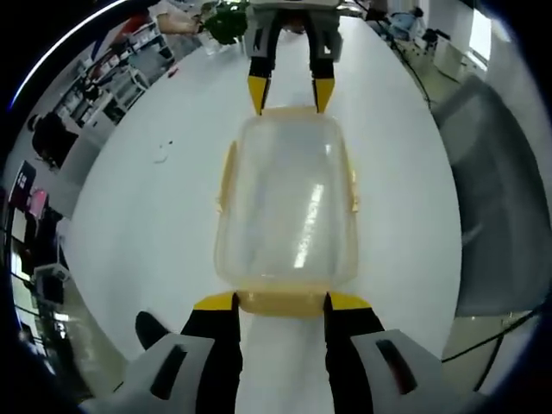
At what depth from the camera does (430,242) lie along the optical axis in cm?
18.9

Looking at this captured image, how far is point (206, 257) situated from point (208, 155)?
0.18 metres

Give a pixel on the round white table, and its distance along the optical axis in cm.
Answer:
[155,233], 26.3 cm

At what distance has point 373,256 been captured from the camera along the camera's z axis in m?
0.20

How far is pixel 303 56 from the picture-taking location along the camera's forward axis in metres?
0.44

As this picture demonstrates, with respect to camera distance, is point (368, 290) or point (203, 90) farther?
point (203, 90)

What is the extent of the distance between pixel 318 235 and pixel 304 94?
1.039 ft

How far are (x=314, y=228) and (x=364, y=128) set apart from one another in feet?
0.73

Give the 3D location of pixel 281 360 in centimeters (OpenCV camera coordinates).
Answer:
(0.1, 18.6, 16.7)

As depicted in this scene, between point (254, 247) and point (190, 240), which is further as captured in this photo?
point (190, 240)

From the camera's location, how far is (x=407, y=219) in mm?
209

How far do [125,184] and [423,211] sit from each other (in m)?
0.62

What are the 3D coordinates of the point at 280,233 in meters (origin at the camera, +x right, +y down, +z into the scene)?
(0.000, 0.025, 0.181)

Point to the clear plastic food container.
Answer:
[290,202]

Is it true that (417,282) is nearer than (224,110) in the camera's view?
Yes

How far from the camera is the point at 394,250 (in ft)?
0.65

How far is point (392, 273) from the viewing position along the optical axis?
0.613ft

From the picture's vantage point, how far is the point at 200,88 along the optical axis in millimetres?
446

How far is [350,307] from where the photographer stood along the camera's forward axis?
0.08m
